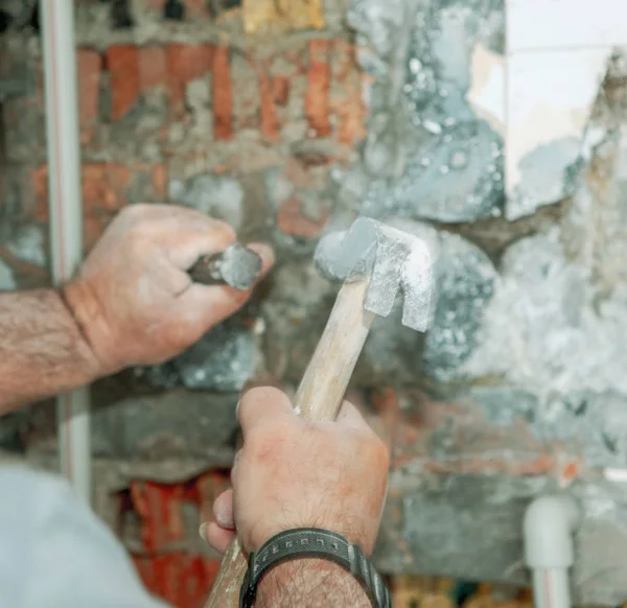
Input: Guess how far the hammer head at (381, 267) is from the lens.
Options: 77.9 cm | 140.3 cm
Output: 77.9 cm
